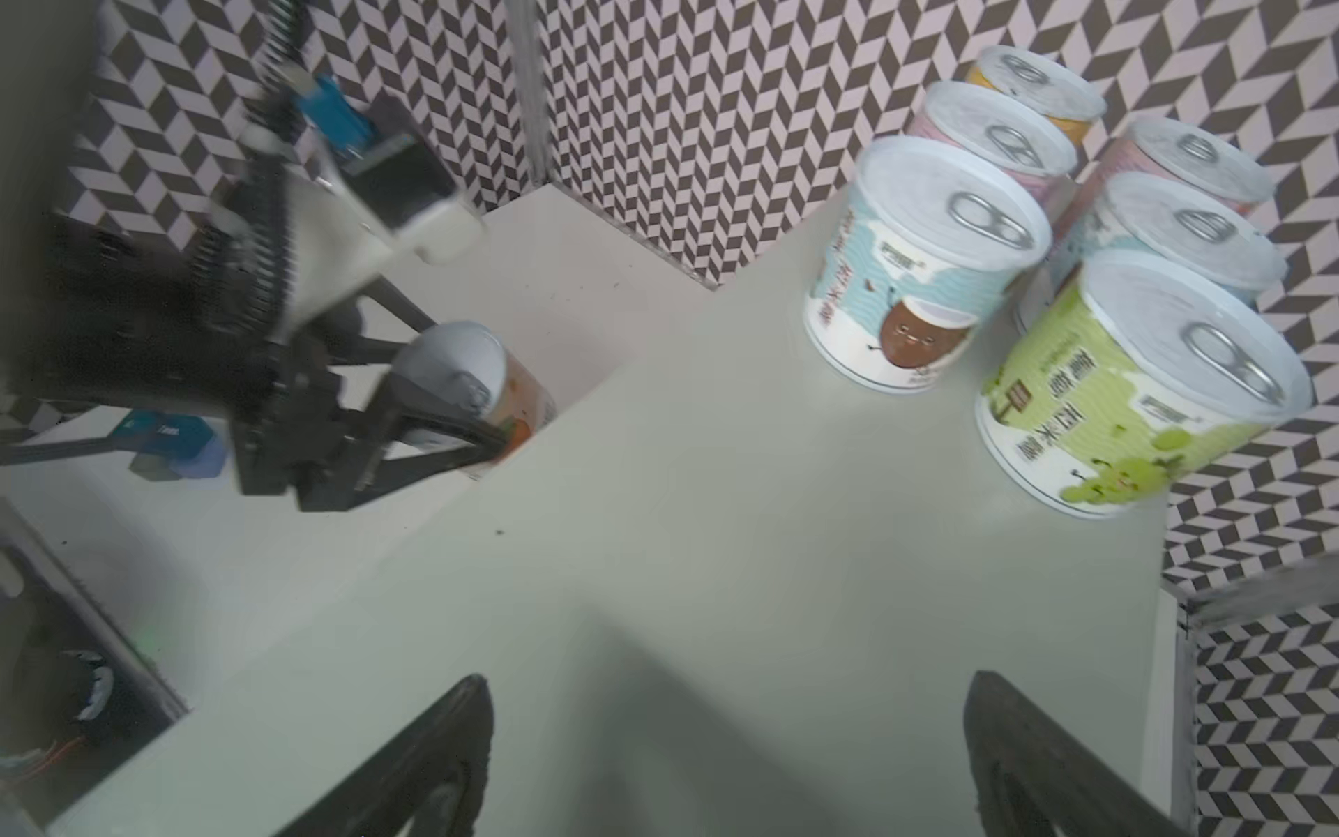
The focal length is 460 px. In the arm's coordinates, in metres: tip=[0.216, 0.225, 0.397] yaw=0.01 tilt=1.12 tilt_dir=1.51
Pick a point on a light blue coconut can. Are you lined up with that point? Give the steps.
Light blue coconut can: pixel (941, 231)
Going straight down, the gripper lands at: (677, 726)
Offset right in the picture: about 0.081 m
Offset up in the picture: about 0.131 m
Picture right, in the arm's axes = (cos(yaw), sin(yaw)) = (cos(0.01), sin(0.01)) = (1.000, 0.010)
Picture up, in the arm's axes = (-sin(yaw), cos(yaw)) = (-0.010, 1.000)
Move = offset right * picture right + offset up * picture up = 0.081 * (1.000, 0.010) + 0.131 * (-0.010, 1.000) = (0.080, 0.132) m
New position = tip + move = (0.216, 0.225) + (0.080, 0.132) = (0.296, 0.357) m
Length of the move = sqrt(0.080^2 + 0.132^2) = 0.154 m
Lined up (within 0.02 m)? 0.154 >= 0.02, so no
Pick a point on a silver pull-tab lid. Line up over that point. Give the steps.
Silver pull-tab lid: pixel (1001, 228)
Going straight down, the gripper lands at: (677, 726)
Offset right in the picture: about 0.106 m
Offset up in the picture: about 0.139 m
Picture right, in the arm's axes = (cos(yaw), sin(yaw)) = (cos(0.01), sin(0.01)) = (1.000, 0.010)
Picture up, in the arm's axes = (-sin(yaw), cos(yaw)) = (-0.010, 1.000)
Move = offset right * picture right + offset up * picture up = 0.106 * (1.000, 0.010) + 0.139 * (-0.010, 1.000) = (0.105, 0.140) m
New position = tip + move = (0.216, 0.225) + (0.105, 0.140) = (0.321, 0.365) m
Length of the move = sqrt(0.105^2 + 0.140^2) = 0.175 m
Lined up to begin with (within 0.02 m)? 0.175 >= 0.02, so no
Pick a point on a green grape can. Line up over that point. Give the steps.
Green grape can: pixel (1151, 373)
Going straight down, the gripper lands at: (677, 726)
Offset right in the picture: about 0.133 m
Offset up in the picture: about 0.080 m
Picture right, in the arm's axes = (cos(yaw), sin(yaw)) = (cos(0.01), sin(0.01)) = (1.000, 0.010)
Picture up, in the arm's axes = (-sin(yaw), cos(yaw)) = (-0.010, 1.000)
Move = offset right * picture right + offset up * picture up = 0.133 * (1.000, 0.010) + 0.080 * (-0.010, 1.000) = (0.132, 0.081) m
New position = tip + move = (0.216, 0.225) + (0.132, 0.081) = (0.348, 0.306) m
Length of the move = sqrt(0.132^2 + 0.081^2) = 0.155 m
Lined up to begin with (within 0.02 m)? 0.155 >= 0.02, so no
